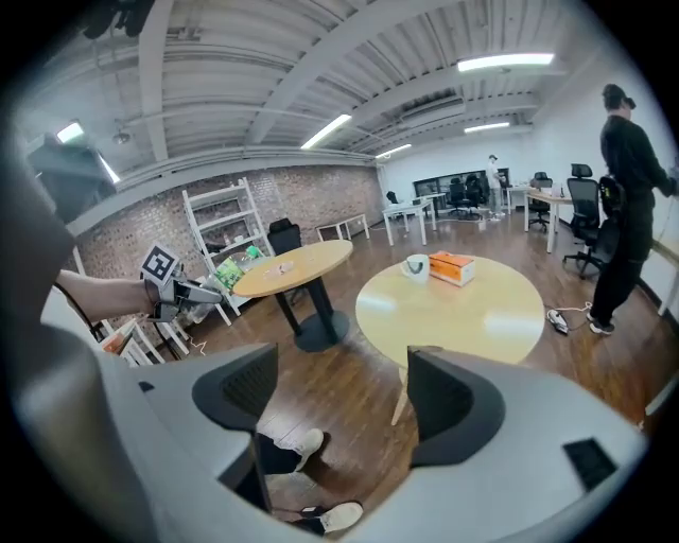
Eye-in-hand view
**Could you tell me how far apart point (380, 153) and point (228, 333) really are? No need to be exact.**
roughly 22 ft

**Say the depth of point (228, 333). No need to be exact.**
roughly 6 ft

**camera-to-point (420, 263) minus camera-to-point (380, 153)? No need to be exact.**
roughly -15 ft

